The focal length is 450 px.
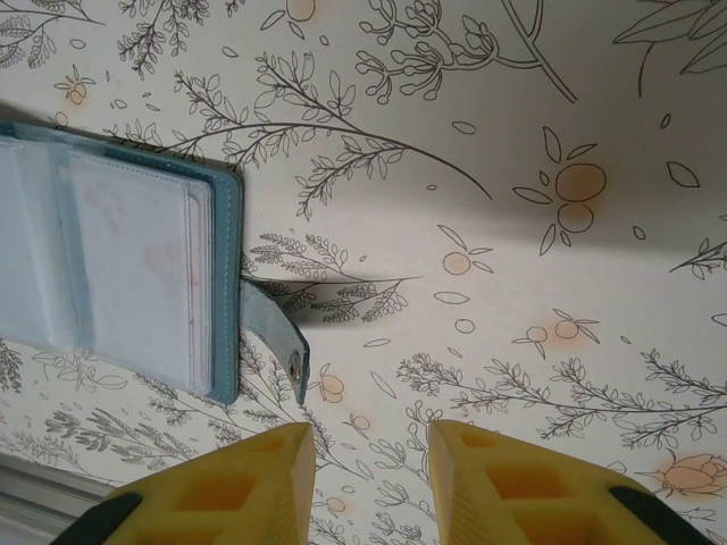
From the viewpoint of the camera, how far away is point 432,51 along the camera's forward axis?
0.397ft

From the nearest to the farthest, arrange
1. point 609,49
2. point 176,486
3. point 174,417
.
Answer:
point 176,486
point 609,49
point 174,417

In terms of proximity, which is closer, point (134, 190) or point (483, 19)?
point (483, 19)

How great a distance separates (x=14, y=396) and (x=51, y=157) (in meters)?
0.172

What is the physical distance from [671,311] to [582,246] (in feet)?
0.106

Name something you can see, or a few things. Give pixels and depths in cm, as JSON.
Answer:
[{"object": "teal-blue folding card holder", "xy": [114, 273], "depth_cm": 17.9}]

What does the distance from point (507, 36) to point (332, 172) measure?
0.206ft

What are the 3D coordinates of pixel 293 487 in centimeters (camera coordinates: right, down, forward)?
(-1.2, 3.5, 7.2)

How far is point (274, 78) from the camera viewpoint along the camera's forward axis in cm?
13.8

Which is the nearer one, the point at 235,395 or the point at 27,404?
the point at 235,395

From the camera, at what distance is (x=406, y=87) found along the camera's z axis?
0.416 ft

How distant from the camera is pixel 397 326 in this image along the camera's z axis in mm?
158

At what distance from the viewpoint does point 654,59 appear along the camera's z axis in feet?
0.350

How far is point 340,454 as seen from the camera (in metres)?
0.193

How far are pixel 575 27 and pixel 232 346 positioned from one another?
157 mm

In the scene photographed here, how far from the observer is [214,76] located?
143 mm

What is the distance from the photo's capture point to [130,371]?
216mm

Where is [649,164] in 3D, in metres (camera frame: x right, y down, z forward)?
(0.074, -0.028, 0.115)
